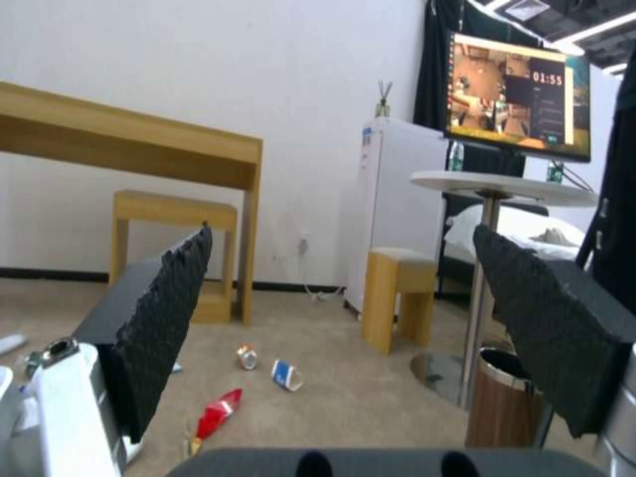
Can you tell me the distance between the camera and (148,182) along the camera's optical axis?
6.793 ft

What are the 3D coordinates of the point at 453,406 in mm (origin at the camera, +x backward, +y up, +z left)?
(-1342, -531, -581)

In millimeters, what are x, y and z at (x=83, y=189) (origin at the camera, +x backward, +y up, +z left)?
(-1952, 235, 1448)

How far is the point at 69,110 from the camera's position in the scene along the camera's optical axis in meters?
1.38

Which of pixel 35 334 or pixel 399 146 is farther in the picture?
pixel 399 146

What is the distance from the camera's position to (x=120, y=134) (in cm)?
145.4

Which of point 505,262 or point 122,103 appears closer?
point 505,262

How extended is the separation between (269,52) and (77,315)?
168.4 centimetres

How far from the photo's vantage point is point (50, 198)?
74.52 inches

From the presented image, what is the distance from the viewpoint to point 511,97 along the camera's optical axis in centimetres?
120.9

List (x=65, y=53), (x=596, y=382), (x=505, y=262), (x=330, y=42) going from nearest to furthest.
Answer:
(x=596, y=382) → (x=505, y=262) → (x=65, y=53) → (x=330, y=42)

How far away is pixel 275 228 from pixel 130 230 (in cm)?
96.7

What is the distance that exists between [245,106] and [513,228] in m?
2.17

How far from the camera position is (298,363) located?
1.46 metres

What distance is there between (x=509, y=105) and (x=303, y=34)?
1.59 metres

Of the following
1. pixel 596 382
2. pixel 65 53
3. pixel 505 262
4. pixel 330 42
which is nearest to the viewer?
pixel 596 382

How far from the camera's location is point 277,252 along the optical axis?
7.956 feet

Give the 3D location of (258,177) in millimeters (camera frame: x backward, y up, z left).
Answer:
(-1681, 249, 309)

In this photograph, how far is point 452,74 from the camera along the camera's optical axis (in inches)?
47.38

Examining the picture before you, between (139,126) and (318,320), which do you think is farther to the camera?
(318,320)

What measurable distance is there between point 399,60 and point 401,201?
1.11 m

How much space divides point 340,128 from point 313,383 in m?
1.64

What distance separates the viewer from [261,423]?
105.0 centimetres
